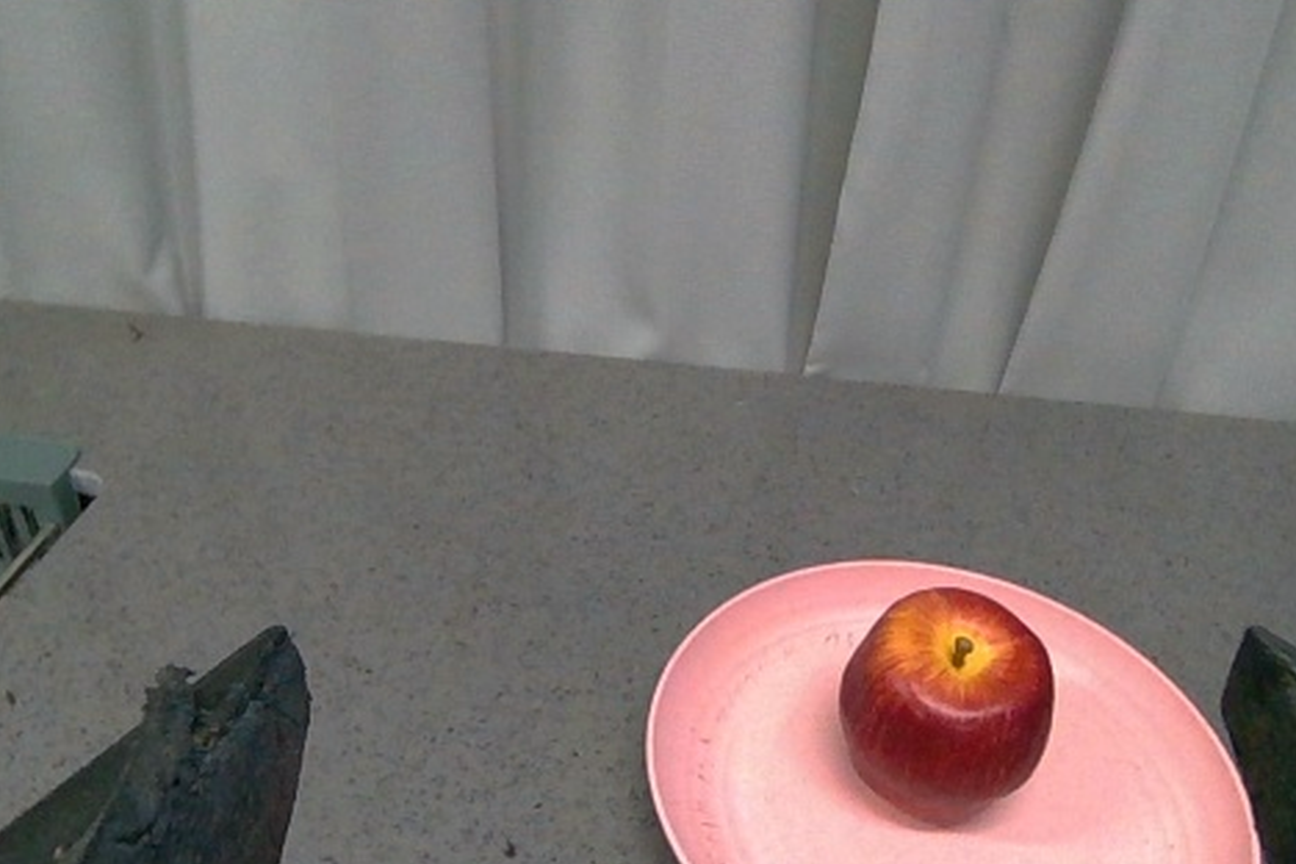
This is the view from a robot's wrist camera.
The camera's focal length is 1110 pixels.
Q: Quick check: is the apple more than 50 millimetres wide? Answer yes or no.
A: yes
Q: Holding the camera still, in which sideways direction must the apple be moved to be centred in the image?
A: left
